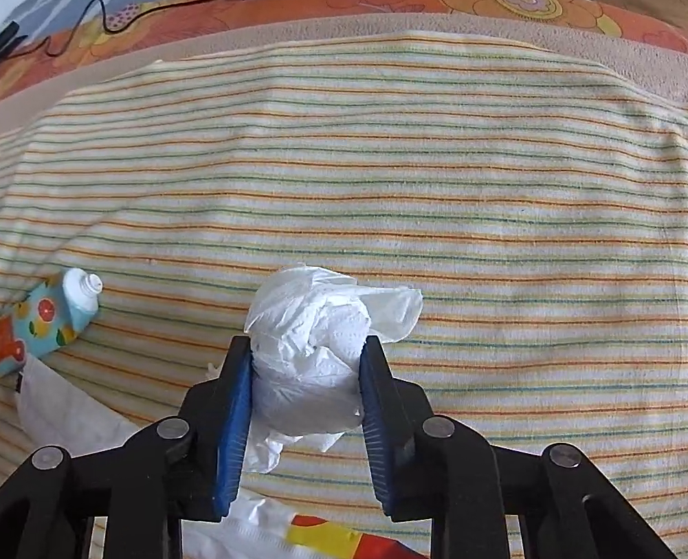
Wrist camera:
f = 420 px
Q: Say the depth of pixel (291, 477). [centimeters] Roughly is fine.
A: Maybe 14 centimeters.
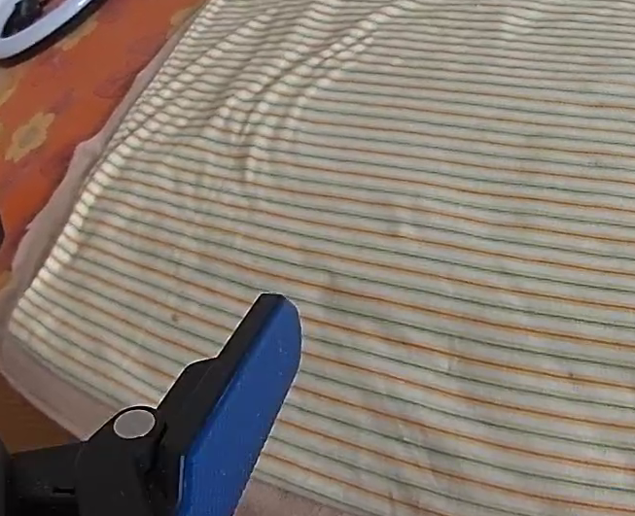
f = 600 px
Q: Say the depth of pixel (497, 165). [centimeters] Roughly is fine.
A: Maybe 31 centimeters.
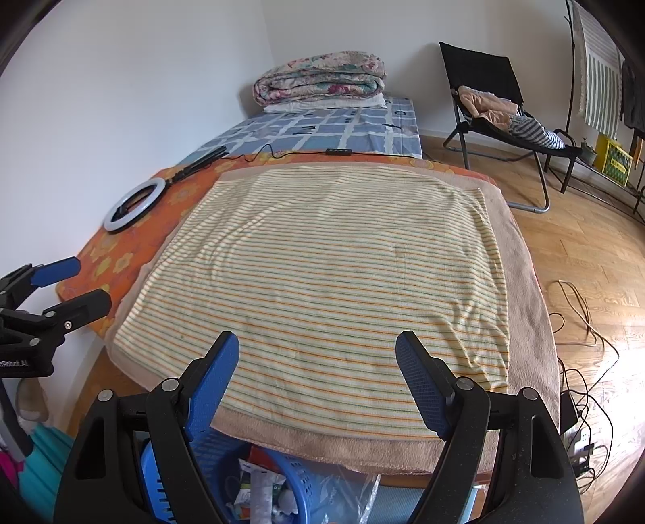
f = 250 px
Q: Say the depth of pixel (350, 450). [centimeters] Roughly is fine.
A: Maybe 18 centimeters.
